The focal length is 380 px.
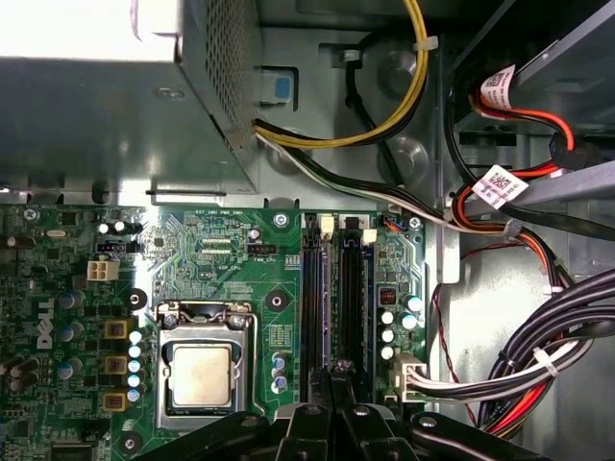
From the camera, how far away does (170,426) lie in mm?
194

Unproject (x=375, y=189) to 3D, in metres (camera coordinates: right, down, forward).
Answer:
(0.037, -0.025, 0.205)

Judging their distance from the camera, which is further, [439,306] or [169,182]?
[439,306]

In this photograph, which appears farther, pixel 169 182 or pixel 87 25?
pixel 169 182

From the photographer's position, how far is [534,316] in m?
0.162

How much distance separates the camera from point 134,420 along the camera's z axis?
199 millimetres

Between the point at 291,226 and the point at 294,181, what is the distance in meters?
0.028

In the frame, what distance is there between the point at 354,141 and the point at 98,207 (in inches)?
5.51

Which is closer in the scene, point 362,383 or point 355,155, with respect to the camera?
point 362,383

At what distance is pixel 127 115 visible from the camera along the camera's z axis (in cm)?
9.2

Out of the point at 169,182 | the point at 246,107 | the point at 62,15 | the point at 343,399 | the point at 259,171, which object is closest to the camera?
the point at 62,15

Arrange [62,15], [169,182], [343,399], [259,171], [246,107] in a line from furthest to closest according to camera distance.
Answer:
[259,171] > [169,182] > [246,107] > [343,399] > [62,15]

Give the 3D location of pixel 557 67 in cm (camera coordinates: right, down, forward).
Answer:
(9.4, -6.3, 14.0)

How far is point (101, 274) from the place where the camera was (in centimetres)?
19.4

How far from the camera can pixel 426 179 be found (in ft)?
0.725

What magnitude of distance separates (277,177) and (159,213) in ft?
0.220

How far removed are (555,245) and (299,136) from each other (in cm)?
13.6

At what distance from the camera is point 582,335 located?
150 mm

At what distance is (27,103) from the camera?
0.277ft

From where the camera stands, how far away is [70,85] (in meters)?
0.075

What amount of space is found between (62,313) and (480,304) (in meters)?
0.234

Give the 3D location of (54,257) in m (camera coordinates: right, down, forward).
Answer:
(-0.134, 0.012, 0.201)

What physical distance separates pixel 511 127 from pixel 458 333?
0.120m
